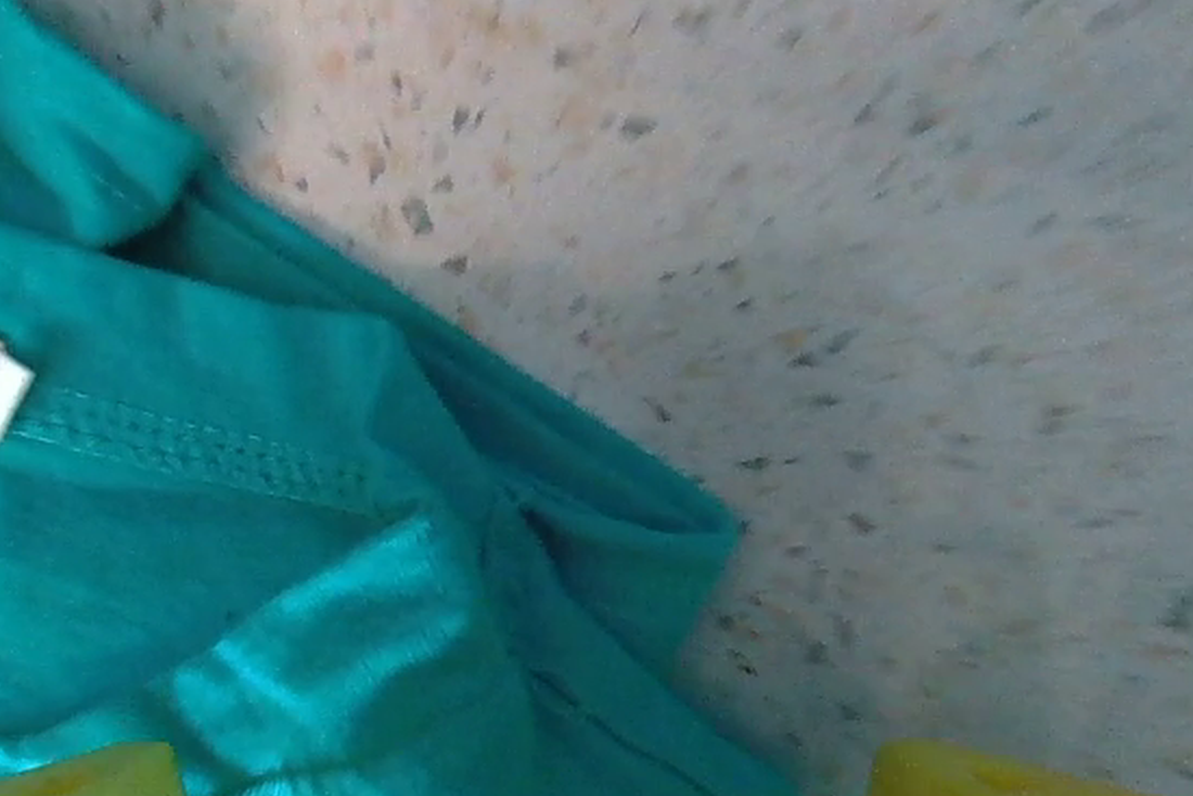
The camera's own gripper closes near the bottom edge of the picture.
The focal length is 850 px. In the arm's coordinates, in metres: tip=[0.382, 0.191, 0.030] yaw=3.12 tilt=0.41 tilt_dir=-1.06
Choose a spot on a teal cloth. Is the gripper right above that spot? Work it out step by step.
Teal cloth: at (278, 534)
Spot straight below the gripper: (523, 783)
Offset right in the image ≈ -0.029 m
Offset up in the image ≈ 0.026 m
Image right, in the arm's axes = (cos(yaw), sin(yaw)) = (cos(3.12), sin(3.12)) = (-1.000, 0.022)
Image up, in the arm's axes = (-sin(yaw), cos(yaw)) = (-0.022, -1.000)
Move = offset right * image right + offset up * image up = -0.029 * (-1.000, 0.022) + 0.026 * (-0.022, -1.000) = (0.028, -0.027) m
Target = tip + move = (0.382, 0.191) + (0.028, -0.027) = (0.410, 0.164) m
Length of the move = sqrt(0.028^2 + (-0.027)^2) = 0.039 m
Lined up (within 0.02 m)? 0.039 >= 0.02, so no
